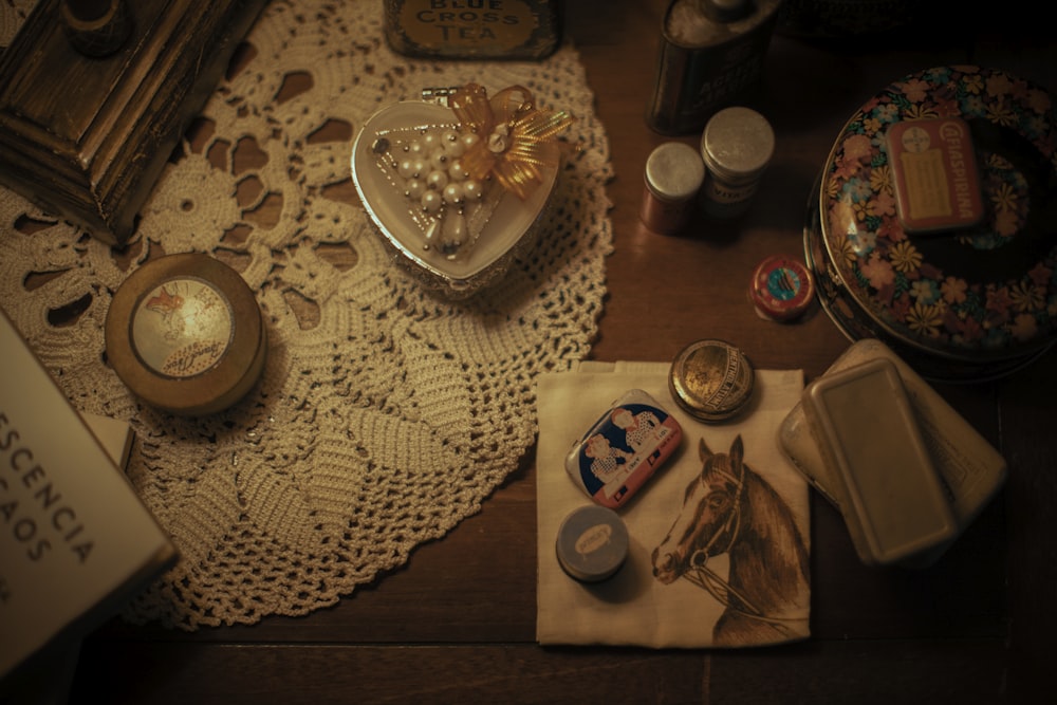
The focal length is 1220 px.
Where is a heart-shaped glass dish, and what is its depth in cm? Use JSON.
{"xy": [423, 227], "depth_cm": 53.3}
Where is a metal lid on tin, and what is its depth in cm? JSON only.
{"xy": [186, 334], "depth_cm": 51.7}
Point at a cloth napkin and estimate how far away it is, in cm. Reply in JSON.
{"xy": [656, 516], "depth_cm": 52.8}
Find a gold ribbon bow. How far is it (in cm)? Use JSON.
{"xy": [508, 135], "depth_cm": 53.2}
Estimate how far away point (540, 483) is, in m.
0.531
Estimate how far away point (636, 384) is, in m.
0.539
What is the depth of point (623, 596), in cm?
52.1
